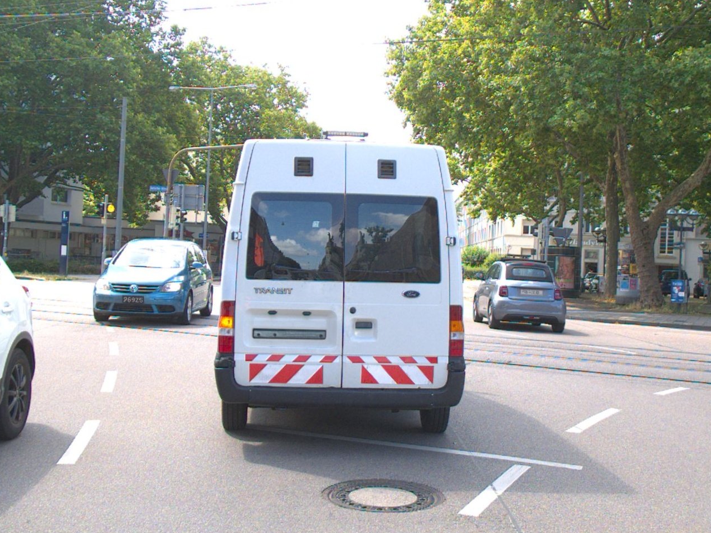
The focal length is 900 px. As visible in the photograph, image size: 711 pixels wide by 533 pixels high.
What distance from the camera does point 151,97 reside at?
5549 centimetres

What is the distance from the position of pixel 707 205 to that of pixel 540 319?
2613 cm

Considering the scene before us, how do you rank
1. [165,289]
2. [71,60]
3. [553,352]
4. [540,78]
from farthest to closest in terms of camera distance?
1. [71,60]
2. [540,78]
3. [165,289]
4. [553,352]

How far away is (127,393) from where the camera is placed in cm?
922

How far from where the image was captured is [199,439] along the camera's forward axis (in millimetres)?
7060

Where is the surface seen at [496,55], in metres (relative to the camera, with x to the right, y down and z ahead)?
(5.25, -7.50, 33.34)

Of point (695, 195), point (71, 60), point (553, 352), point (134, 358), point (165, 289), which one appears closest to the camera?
point (134, 358)

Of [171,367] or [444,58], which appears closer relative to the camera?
[171,367]

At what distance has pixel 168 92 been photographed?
183ft

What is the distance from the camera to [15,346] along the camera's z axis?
676cm

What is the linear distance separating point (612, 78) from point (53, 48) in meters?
30.5

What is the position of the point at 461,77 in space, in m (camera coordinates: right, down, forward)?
(4.03, -6.86, 34.00)

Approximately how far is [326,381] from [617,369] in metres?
7.01

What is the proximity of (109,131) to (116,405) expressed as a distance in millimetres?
44125

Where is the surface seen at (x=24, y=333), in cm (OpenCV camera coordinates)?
(-255, 49, 699)

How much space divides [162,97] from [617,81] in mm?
34709

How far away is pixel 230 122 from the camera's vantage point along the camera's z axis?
73.5 m

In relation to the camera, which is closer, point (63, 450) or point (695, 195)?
point (63, 450)

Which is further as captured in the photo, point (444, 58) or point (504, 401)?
point (444, 58)

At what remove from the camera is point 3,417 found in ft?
23.3

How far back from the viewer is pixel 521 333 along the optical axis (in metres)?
18.5

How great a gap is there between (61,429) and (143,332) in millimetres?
7857

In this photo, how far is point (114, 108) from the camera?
185ft
